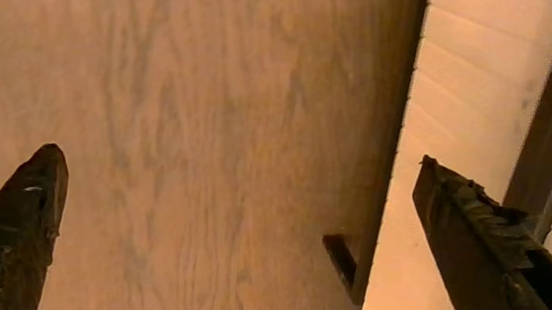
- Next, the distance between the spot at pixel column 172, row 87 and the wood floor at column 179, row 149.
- 0.062 m
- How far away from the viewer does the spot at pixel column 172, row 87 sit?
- 0.451 m
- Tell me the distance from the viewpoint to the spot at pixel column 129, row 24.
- 0.418 m
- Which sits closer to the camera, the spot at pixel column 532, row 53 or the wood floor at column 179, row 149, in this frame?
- The spot at pixel column 532, row 53
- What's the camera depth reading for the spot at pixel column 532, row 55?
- 0.261 m
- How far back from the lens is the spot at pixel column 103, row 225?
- 0.494 m
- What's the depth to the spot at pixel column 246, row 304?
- 0.584 m
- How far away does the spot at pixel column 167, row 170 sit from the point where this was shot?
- 0.485 m
